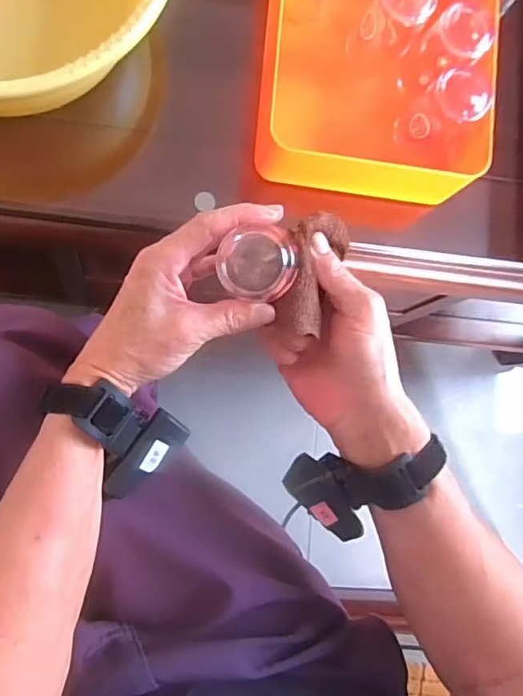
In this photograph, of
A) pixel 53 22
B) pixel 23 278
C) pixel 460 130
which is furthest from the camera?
pixel 23 278

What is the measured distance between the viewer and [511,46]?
2.188 ft

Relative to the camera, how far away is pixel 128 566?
1.237ft

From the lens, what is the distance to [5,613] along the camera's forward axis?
0.929ft

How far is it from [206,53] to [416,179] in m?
0.248

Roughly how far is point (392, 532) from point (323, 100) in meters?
0.396

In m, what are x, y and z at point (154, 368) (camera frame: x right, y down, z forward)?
(-0.074, 0.015, 0.338)

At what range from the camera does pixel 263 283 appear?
346 mm

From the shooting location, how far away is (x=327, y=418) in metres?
0.381

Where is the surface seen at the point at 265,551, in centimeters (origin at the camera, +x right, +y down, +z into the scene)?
(-0.2, 16.8, 42.6)

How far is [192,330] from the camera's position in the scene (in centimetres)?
33.8

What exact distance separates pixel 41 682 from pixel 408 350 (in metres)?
0.844

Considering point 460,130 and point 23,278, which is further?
point 23,278

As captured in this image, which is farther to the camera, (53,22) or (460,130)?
(460,130)

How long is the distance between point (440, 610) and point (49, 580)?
26.5cm

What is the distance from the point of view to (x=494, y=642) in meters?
0.369

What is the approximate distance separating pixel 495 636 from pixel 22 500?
32.4 cm

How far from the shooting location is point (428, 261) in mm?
624

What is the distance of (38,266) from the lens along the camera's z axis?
954 mm

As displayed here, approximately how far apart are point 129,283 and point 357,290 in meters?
0.146

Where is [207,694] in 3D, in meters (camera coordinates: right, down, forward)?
(-0.044, 0.264, 0.381)

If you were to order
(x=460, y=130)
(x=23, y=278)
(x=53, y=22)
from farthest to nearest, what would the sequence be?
(x=23, y=278) → (x=460, y=130) → (x=53, y=22)
